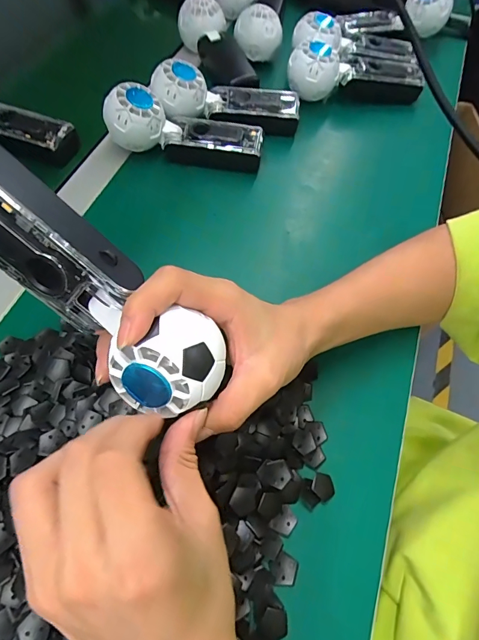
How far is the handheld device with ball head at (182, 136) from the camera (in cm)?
42.2
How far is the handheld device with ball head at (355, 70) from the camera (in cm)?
49.4
